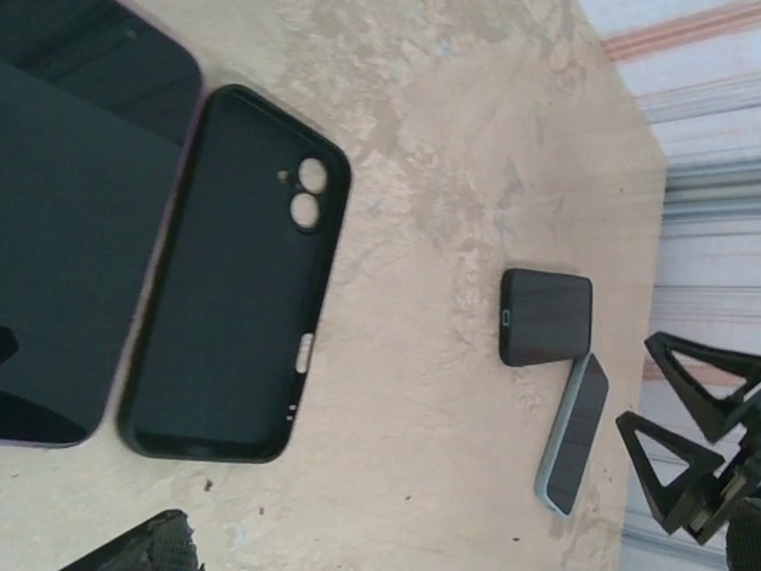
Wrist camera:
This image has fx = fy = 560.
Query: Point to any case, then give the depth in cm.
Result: (236, 280), 23.1 cm
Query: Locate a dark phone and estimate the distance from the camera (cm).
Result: (548, 317), 45.9 cm
